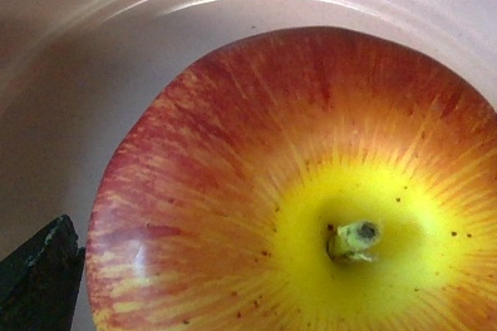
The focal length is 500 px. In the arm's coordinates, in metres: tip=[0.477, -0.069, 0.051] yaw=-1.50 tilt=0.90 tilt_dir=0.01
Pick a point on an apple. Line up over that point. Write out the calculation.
Apple: at (321, 237)
Spot straight below the gripper: (276, 222)
Offset right in the picture ~ 0.001 m
Offset up in the picture ~ -0.007 m
Picture right, in the arm's axes = (cos(yaw), sin(yaw)) = (cos(-1.50), sin(-1.50)) = (0.071, -0.997)
Picture up, in the arm's axes = (-sin(yaw), cos(yaw)) = (0.997, 0.071)
Move = offset right * picture right + offset up * picture up = 0.001 * (0.071, -0.997) + (-0.007) * (0.997, 0.071) = (-0.007, -0.001) m
New position = tip + move = (0.477, -0.069) + (-0.007, -0.001) = (0.470, -0.070) m
Distance to move = sqrt((-0.007)**2 + (-0.001)**2) = 0.007 m
Lined up already (within 0.02 m)? 0.007 < 0.02, so yes
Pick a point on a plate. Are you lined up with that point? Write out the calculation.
Plate: at (20, 98)
Spot straight below the gripper: (276, 222)
Offset right in the picture ~ -0.060 m
Offset up in the picture ~ 0.031 m
Picture right, in the arm's axes = (cos(yaw), sin(yaw)) = (cos(-1.50), sin(-1.50)) = (0.071, -0.997)
Picture up, in the arm's axes = (-sin(yaw), cos(yaw)) = (0.997, 0.071)
Move = offset right * picture right + offset up * picture up = -0.060 * (0.071, -0.997) + 0.031 * (0.997, 0.071) = (0.027, 0.062) m
New position = tip + move = (0.477, -0.069) + (0.027, 0.062) = (0.504, -0.007) m
Distance to move = sqrt(0.027**2 + 0.062**2) = 0.068 m
Lined up (within 0.02 m)? 0.068 >= 0.02, so no
